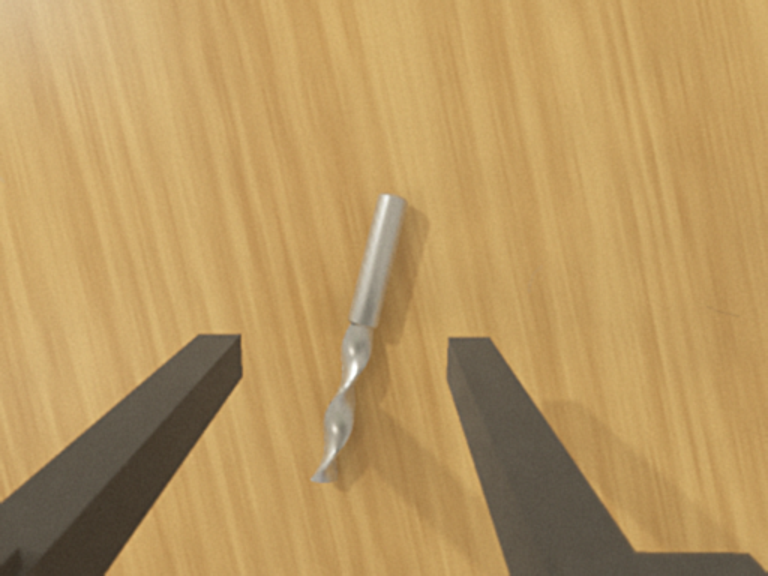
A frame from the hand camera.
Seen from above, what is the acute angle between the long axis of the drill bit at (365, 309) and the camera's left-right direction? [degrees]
76 deg
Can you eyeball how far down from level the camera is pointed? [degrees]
87 deg
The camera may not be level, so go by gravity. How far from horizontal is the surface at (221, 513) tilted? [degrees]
0 deg
